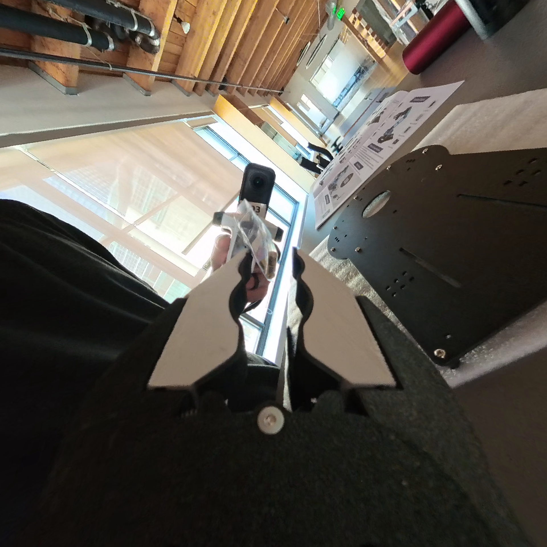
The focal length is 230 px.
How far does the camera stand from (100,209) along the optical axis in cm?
189.5

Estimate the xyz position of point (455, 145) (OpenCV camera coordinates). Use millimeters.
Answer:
(184, -130, 233)

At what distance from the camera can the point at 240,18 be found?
4.153 meters

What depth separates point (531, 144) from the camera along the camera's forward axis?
0.520ft

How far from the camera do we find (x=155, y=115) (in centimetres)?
296.5

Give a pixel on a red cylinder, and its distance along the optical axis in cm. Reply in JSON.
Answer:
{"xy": [429, 50], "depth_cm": 45.2}

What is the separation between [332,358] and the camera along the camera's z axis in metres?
0.069

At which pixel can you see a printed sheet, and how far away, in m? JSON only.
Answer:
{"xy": [385, 133], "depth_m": 0.454}

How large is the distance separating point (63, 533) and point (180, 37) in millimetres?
5142

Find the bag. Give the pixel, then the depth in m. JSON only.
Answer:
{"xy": [251, 234], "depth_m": 0.189}

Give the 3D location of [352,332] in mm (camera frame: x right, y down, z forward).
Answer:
(27, 20, 78)

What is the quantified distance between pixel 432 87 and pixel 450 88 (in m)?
0.078

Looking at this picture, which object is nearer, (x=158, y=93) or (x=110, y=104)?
(x=110, y=104)

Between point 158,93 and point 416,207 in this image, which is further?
point 158,93

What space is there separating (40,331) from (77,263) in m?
0.103

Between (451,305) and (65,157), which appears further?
(65,157)

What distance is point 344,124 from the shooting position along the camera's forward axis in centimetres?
404.1

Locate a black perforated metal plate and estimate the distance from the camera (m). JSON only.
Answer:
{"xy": [444, 236], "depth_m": 0.163}

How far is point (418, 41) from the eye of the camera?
457 millimetres

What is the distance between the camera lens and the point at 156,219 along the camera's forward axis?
213.1 cm

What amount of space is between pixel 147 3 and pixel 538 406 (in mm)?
4194
